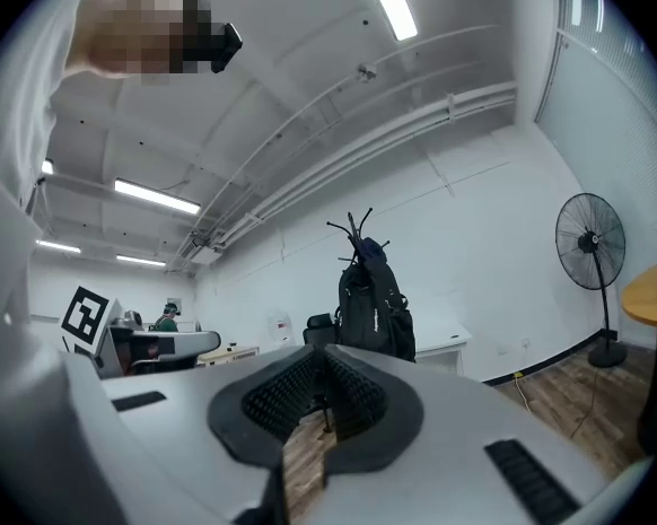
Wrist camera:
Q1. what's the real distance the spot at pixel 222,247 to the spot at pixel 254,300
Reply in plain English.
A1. The 3D distance between the spot at pixel 222,247 and the spot at pixel 254,300 comes to 127.9 cm.

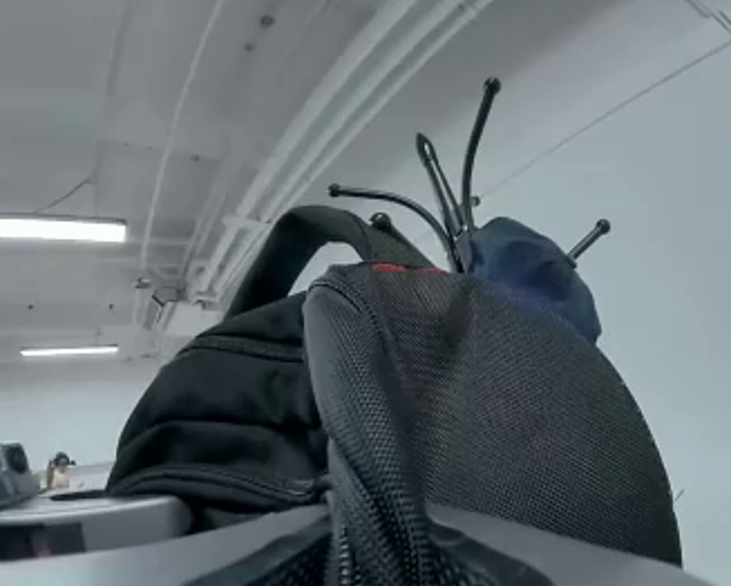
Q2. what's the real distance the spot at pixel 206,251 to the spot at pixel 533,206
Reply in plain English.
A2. The 3D distance between the spot at pixel 206,251 and the spot at pixel 533,206 comes to 273.1 cm.

